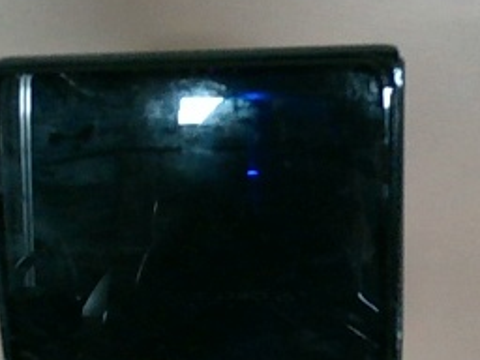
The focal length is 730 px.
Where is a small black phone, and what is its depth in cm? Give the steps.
Pixel: (194, 207)
Edge pixels: (6, 356), (398, 356)
Size in pixels = 398 - 6 = 392 px
Real size ≈ 6.9 cm
Depth = focal length * real size / size in pixels = 730 * 6.9 / 392 = 12.8 cm
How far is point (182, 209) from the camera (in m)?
0.121
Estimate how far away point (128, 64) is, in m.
0.115
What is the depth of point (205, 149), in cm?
11.8
